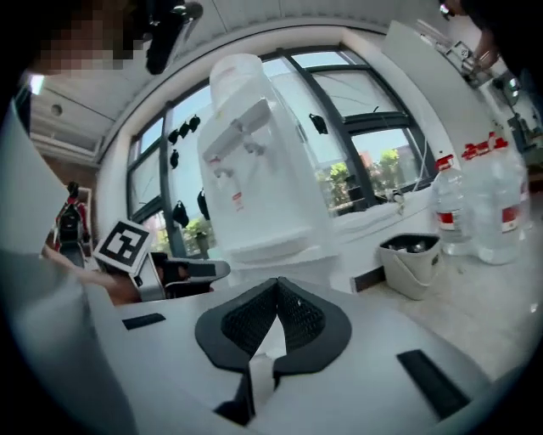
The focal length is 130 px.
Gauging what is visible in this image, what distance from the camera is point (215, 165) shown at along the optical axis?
0.933ft

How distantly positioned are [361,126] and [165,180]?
190.7 centimetres

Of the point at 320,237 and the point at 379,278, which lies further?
the point at 379,278

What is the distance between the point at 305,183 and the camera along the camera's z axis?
0.680 ft

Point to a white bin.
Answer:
(413, 259)

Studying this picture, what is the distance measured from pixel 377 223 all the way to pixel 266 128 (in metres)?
0.63

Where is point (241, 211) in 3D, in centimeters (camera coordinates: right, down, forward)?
(-9.2, -1.5, 31.5)

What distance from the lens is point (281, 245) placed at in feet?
0.71

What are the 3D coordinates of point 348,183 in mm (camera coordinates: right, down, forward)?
(467, -221, 777)

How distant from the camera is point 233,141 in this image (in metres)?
0.30

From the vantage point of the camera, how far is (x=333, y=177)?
2.921 feet

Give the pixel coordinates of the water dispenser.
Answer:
(255, 171)

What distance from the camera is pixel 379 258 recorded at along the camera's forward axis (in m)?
0.53

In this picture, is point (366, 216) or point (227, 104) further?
point (366, 216)

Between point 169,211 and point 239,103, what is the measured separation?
4.088ft

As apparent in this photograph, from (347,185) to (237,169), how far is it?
2.450 feet

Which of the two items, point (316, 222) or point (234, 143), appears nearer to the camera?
point (316, 222)

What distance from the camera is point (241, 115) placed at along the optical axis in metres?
0.25

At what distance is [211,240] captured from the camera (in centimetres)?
102.9
